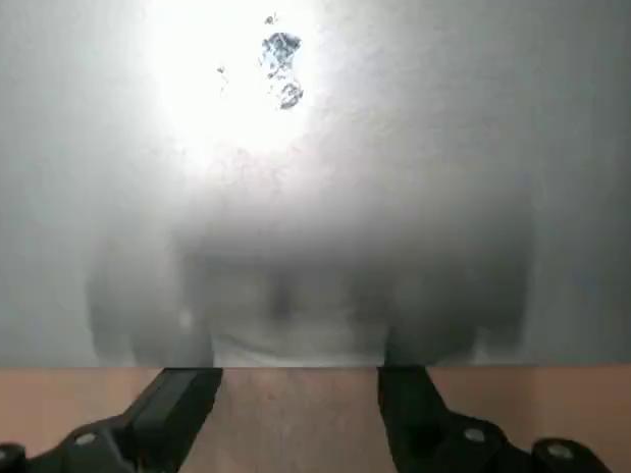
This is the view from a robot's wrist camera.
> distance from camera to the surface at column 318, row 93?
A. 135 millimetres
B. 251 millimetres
A
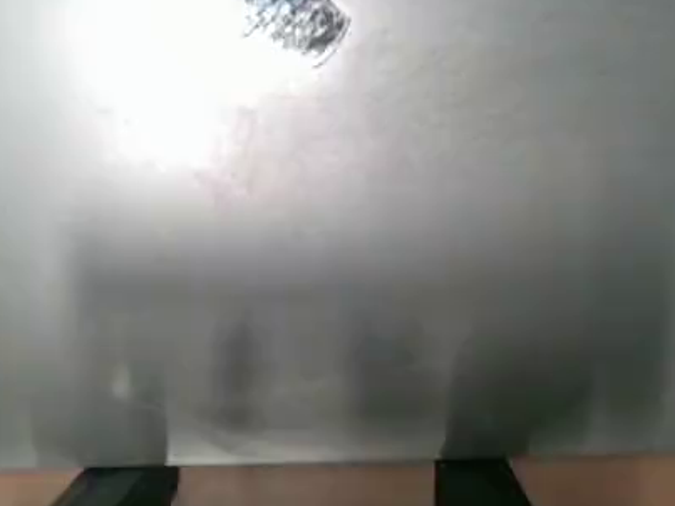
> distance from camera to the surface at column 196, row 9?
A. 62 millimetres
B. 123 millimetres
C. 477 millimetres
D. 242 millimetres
B
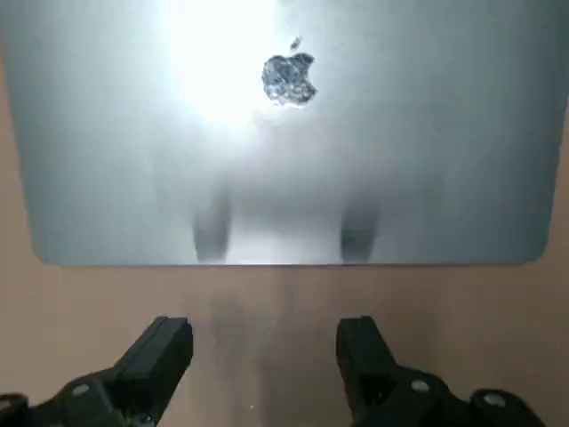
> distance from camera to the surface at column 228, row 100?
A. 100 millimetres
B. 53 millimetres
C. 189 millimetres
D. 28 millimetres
C
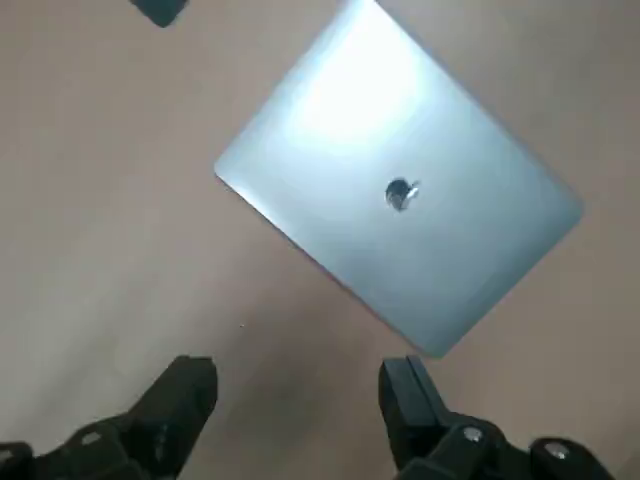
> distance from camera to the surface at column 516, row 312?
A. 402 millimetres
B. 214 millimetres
A
